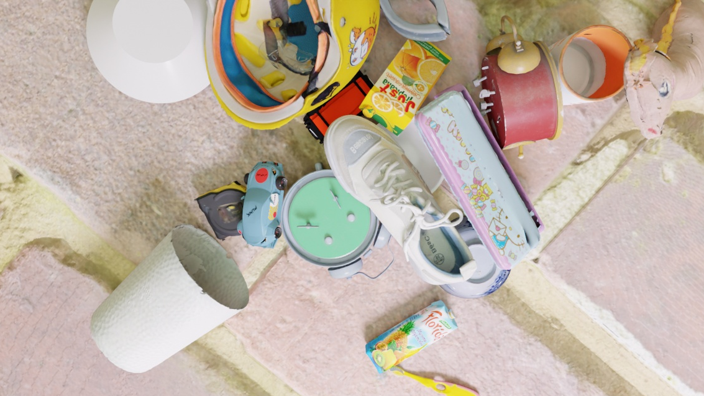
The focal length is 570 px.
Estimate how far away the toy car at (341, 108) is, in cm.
71.9
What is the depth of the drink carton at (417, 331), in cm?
76.7
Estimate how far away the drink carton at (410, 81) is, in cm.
68.7
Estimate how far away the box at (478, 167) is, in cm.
68.1
